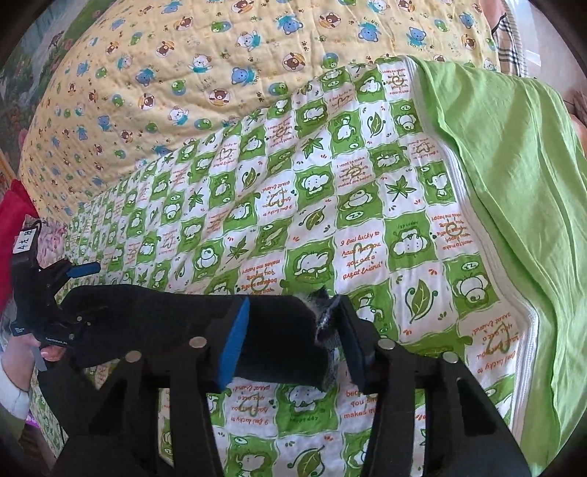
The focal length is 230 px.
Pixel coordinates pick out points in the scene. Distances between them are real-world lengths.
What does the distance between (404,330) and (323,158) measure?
0.176m

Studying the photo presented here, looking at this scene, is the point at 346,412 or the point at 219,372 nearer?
the point at 219,372

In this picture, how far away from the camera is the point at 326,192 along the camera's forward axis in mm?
213

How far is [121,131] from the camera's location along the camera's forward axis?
28.4 cm

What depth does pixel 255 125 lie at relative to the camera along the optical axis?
0.869 ft

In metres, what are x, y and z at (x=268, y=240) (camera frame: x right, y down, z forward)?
(-0.022, -0.002, 0.204)

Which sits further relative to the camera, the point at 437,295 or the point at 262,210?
the point at 262,210

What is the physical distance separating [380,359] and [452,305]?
0.084 meters

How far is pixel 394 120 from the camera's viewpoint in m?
0.208

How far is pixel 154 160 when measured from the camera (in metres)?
0.343

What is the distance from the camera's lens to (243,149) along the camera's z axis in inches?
10.34

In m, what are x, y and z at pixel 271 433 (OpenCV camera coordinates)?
(-0.014, 0.125, 0.108)

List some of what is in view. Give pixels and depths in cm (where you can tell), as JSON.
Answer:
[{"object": "plain green sheet", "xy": [514, 184]}, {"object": "pants", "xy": [183, 323], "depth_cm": 15.4}, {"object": "red cloth", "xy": [15, 228]}]

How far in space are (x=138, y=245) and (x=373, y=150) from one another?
1.098 ft

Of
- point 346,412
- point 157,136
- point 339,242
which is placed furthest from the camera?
point 157,136

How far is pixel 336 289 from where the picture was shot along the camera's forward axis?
15.4cm

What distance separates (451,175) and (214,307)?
231 millimetres

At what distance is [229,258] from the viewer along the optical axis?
0.710 feet
